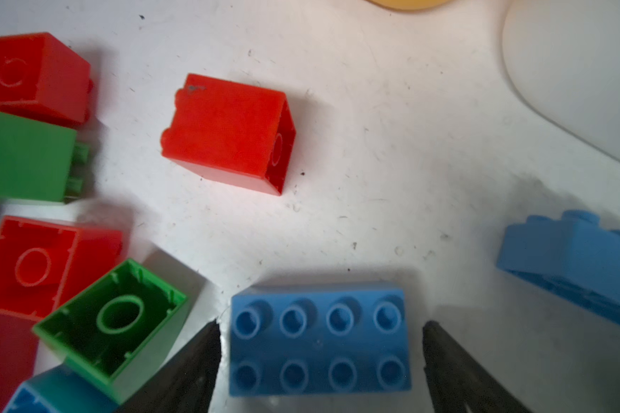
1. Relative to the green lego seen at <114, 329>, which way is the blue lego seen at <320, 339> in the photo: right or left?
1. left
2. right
2
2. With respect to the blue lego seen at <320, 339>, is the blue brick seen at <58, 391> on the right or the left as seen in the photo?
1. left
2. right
1
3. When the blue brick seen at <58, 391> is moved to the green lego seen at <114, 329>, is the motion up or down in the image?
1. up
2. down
1
